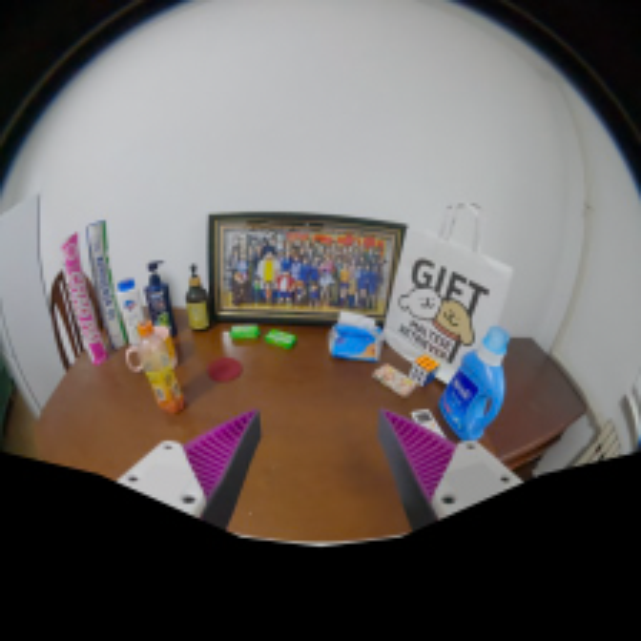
Report the depth value at the white gift bag at 453,310. Roughly is fine. Don't use digits.
twenty-two inches

What is the distance between the camera and the spot at pixel 244,513? Roughly is fine. Don't use digits.
eleven inches

How much distance separates the camera from the blue bottle at 479,387? Roughly is fine. Don't use digits.
sixteen inches

In this picture, how far from the camera is the brown wooden table at 301,402? Roughly is fine. Don't use digits.
twenty-one inches

what depth is the orange bottle at 161,367 at
Roughly is fine. Don't use digits.
fifteen inches

I'm trying to figure out if the spot at pixel 453,422 or the red coaster at 230,373 is closer to the camera. Which?
the spot at pixel 453,422

I'd like the distance from the camera to the spot at pixel 379,301. Roughly is fine. Don't use digits.
thirty-two inches

From the brown wooden table at 301,402, how far is the orange bottle at 161,367? Roughly is fine. Don't use digits.
twelve inches

